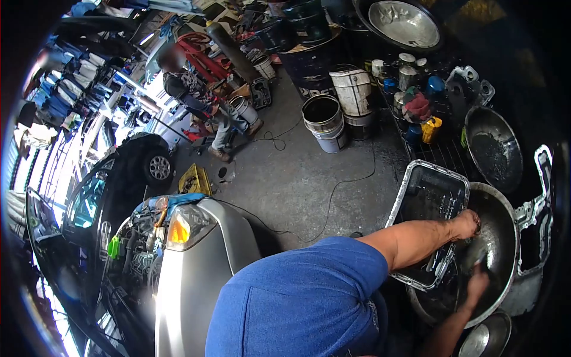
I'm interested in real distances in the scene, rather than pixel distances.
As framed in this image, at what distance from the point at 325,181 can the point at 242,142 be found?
1220 mm

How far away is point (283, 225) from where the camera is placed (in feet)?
5.260

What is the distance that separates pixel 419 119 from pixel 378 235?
2.125ft

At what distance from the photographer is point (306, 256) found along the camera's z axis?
190 mm

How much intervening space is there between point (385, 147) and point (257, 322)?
1.626 m

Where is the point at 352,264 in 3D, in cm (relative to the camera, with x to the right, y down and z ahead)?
(8.2, 9.7, 20.3)

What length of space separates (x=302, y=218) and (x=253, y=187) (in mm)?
662

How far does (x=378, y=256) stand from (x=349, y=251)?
0.160 ft

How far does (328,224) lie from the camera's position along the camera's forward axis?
144.6cm

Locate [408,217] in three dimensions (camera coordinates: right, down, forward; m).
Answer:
(0.422, 0.107, 0.520)

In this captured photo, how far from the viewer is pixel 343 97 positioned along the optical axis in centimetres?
113.5

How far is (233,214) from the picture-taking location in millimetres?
1074

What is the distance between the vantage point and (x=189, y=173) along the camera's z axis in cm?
230.4

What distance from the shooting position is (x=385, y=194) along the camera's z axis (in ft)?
4.280

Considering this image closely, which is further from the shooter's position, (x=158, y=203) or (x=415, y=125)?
(x=158, y=203)

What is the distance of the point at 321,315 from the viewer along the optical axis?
0.127 metres

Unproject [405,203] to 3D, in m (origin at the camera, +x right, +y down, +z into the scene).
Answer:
(0.407, 0.057, 0.528)

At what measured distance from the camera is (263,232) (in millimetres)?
1654

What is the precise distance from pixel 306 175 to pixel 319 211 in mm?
380

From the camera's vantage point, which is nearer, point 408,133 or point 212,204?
point 408,133
